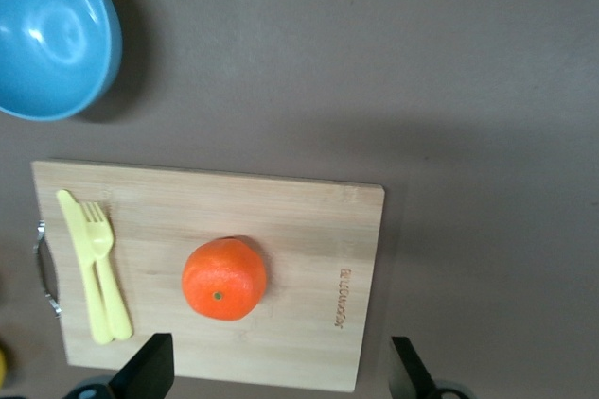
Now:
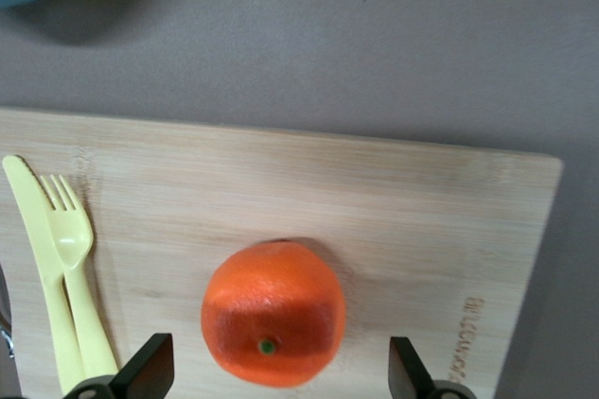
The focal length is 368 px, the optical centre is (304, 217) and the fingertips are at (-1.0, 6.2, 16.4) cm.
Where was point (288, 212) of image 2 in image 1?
[232, 221]
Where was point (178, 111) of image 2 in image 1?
[164, 161]
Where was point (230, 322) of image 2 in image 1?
[197, 286]
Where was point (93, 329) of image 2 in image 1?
[114, 296]
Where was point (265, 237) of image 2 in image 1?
[219, 236]
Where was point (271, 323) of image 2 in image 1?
[220, 286]
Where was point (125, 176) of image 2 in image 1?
[133, 201]
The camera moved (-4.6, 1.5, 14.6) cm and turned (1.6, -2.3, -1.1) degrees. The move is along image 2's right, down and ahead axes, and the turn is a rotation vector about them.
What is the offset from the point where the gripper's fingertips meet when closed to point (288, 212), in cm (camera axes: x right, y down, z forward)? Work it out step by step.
In image 1: (232, 221)
Lens distortion: small
Without the rotation = (232, 221) rotated by (-1.6, 2.3, 1.1) degrees = (247, 230)
Disparity in x = 247 - 288 = -41 px
Pixels from centre = 247 - 304 = -57 px
Depth = (focal length * move right - pixels from centre * move ahead) / disparity = (368 * (-4.6) - (-57) * 14.6) / (-41) = (-1692.8 - (-832.2)) / (-41) = -860.6 / (-41) = 21.0 cm
Right of the camera = (x - centre x) * depth / focal length = (288 - 304) * 21.0 / 368 = -0.9 cm
Down from the camera = (y - centre y) * depth / focal length = (212 - 217) * 21.0 / 368 = -0.3 cm
Offset = (right, down, depth) - fingertips = (-0.9, -0.3, 21.0) - (-1.0, 6.2, 16.4) = (0.1, -6.5, 4.6) cm
Between the fingers? no
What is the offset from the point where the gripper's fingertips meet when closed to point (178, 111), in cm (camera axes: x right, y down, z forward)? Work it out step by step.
In image 1: (164, 161)
Lens distortion: small
Without the rotation = (164, 161) rotated by (-1.6, 2.3, 1.1) degrees = (182, 170)
Disparity in y = 170 - 111 = 59 px
Pixels from centre = 170 - 217 = -47 px
Depth = (focal length * move down - pixels from centre * move ahead) / disparity = (368 * 1.5 - (-47) * 14.6) / 59 = (552 - (-686.2)) / 59 = 1238.2 / 59 = 21.0 cm
Right of the camera = (x - centre x) * depth / focal length = (178 - 304) * 21.0 / 368 = -7.2 cm
Down from the camera = (y - centre y) * depth / focal length = (111 - 217) * 21.0 / 368 = -6.0 cm
Offset = (right, down, depth) - fingertips = (-7.2, -6.0, 21.0) - (-1.0, 6.2, 16.4) = (-6.2, -12.2, 4.6) cm
Between the fingers? no
